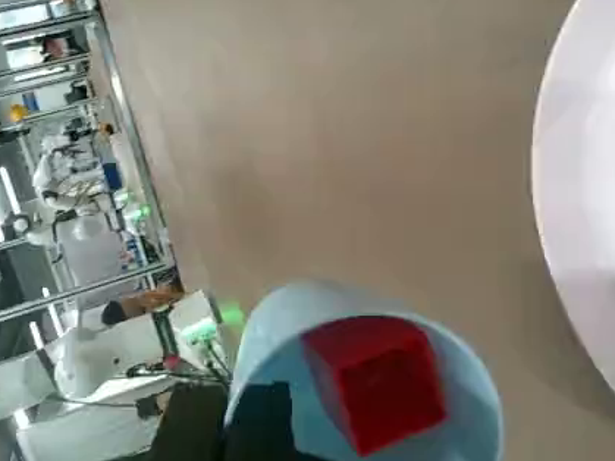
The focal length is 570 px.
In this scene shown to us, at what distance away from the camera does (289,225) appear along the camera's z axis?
0.574m

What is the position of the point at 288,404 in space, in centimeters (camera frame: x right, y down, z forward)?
(-0.5, 4.1, 13.4)

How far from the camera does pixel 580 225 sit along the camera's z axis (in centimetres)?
20.2

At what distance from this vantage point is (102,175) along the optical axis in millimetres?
4410

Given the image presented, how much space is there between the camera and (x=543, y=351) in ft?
0.861

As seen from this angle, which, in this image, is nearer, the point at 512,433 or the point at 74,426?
the point at 512,433

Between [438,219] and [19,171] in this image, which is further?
[19,171]

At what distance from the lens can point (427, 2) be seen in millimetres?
263

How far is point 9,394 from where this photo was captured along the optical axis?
1.241 metres

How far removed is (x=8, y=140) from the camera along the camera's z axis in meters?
4.198

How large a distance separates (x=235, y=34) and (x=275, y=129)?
0.354ft

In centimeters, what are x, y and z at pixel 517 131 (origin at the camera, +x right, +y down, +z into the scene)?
(8.4, -4.0, 23.5)

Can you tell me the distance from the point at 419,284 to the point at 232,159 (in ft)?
1.382

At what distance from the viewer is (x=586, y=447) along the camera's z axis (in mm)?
255

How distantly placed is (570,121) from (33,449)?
19.156 feet

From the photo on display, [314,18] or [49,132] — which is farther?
[49,132]

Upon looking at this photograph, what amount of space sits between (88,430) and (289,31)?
5.513 meters

